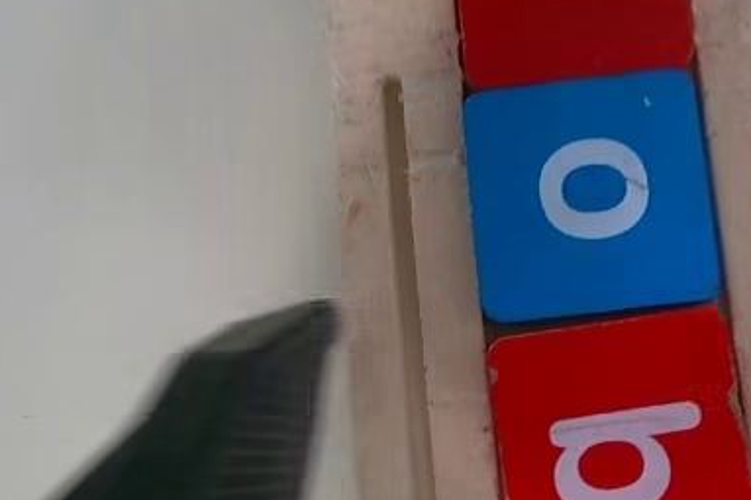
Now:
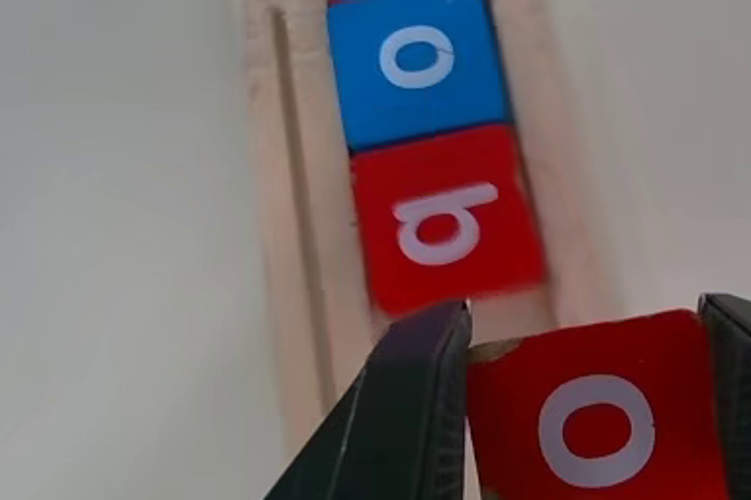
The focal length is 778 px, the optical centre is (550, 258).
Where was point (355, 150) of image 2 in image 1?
[496, 325]
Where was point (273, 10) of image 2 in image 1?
[385, 85]
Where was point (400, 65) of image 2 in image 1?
[569, 200]
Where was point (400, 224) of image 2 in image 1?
[557, 451]
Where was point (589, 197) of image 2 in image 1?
out of view
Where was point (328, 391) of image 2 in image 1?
out of view
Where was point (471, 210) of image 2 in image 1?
[661, 440]
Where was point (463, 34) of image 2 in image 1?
[665, 158]
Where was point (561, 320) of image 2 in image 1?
out of view
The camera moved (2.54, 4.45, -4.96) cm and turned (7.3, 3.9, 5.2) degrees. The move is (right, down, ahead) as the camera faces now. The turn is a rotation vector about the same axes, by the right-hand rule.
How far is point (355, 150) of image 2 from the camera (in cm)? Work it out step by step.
In image 1: (496, 325)
Lens distortion: small
Without the rotation = (496, 325) rotated by (-7.3, -3.9, -5.2) degrees = (452, 434)
Parallax in y = 434 - 150 = 284 px
Pixels from centre = 434 - 258 = 176 px
Depth = (focal length · move down - pixels from centre · move ahead) / parallax = (778 · 4.45 - 176 · (-4.96)) / 284 = (3462.1 - (-872.96)) / 284 = 4335.06 / 284 = 15.3 cm
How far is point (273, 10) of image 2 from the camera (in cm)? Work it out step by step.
In image 1: (385, 85)
Lens distortion: small
Without the rotation = (385, 85) rotated by (-7.3, -3.9, -5.2) degrees = (322, 202)
Parallax in y = 202 - 10 = 192 px
Pixels from centre = 202 - 258 = -56 px
Depth = (focal length · move down - pixels from centre · move ahead) / parallax = (778 · 4.45 - (-56) · (-4.96)) / 192 = (3462.1 - 277.76) / 192 = 3184.34 / 192 = 16.6 cm
